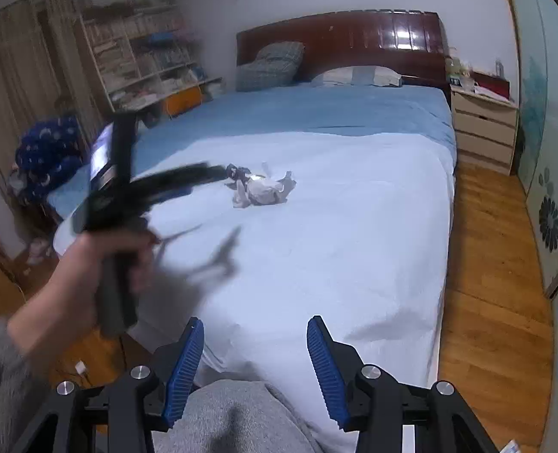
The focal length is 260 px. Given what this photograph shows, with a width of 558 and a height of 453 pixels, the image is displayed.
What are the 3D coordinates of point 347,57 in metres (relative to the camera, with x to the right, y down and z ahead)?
(0.576, -1.375, 1.752)

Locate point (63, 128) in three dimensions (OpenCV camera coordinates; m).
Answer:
(-1.649, -0.853, 1.451)

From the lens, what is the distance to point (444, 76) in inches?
55.45

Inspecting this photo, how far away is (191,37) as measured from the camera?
94.97 inches

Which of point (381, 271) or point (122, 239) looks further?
point (381, 271)

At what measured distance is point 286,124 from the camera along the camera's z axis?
37.08 inches

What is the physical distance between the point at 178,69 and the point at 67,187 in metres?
2.046

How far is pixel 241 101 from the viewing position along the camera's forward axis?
1681 mm

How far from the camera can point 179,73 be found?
2.490 m

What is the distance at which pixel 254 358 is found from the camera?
0.730ft

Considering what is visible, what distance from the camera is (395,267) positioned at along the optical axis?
11.38 inches

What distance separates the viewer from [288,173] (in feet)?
1.812

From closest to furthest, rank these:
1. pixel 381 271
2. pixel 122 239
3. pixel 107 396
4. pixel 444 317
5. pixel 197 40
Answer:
pixel 107 396 → pixel 122 239 → pixel 381 271 → pixel 444 317 → pixel 197 40

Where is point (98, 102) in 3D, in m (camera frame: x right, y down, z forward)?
(-1.718, -1.306, 1.935)

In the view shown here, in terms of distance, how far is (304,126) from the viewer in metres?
0.883

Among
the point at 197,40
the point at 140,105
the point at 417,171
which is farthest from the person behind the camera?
the point at 197,40

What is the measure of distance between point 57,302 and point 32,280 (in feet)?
7.626

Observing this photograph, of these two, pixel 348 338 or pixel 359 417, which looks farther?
pixel 348 338

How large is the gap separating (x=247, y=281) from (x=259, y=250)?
53mm

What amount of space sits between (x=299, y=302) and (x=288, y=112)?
40.68 inches

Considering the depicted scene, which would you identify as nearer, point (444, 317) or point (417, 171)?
point (417, 171)

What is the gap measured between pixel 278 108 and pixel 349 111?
391 mm

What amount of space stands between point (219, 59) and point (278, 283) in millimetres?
3091
